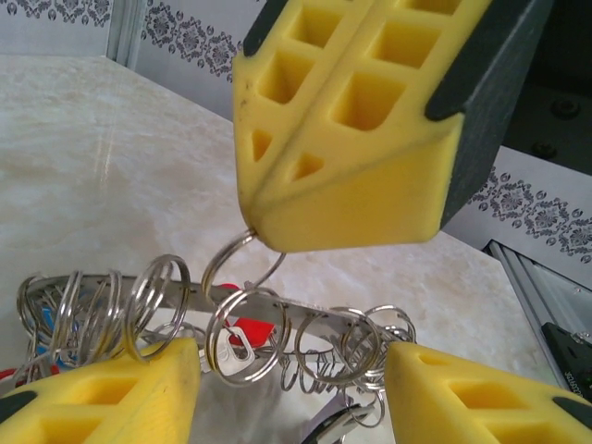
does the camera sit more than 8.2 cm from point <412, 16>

no

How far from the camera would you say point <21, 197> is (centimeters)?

25.6

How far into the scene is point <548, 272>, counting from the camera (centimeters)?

58.1

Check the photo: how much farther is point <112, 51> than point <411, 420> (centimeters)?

56.7

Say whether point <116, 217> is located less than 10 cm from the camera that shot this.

no

